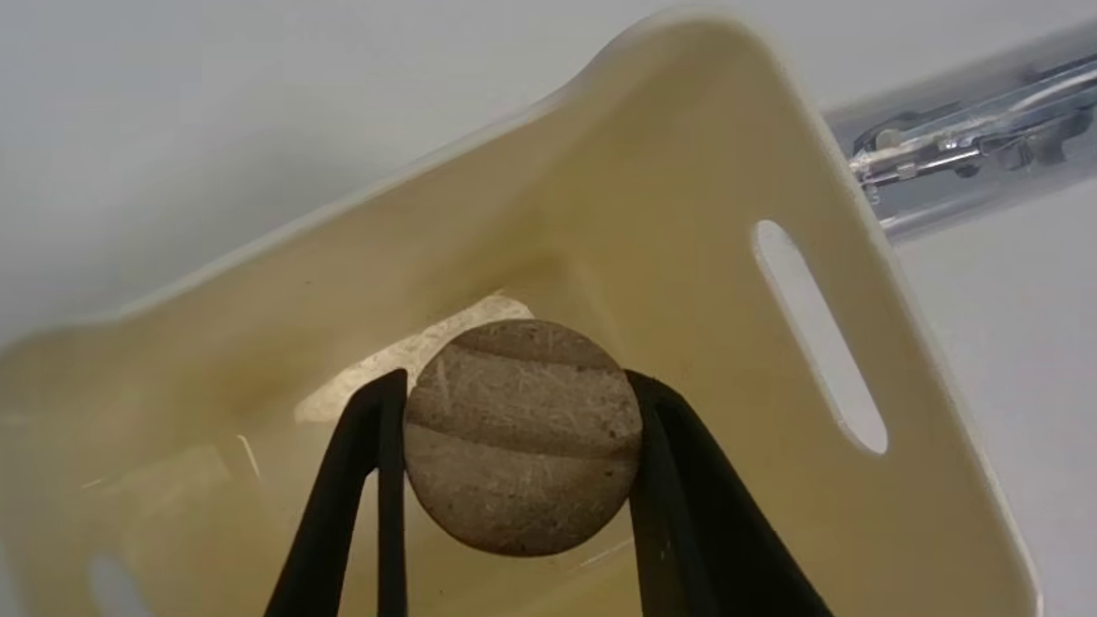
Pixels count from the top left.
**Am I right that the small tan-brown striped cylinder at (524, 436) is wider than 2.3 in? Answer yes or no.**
No.

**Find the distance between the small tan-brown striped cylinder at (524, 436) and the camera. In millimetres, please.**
111 mm.

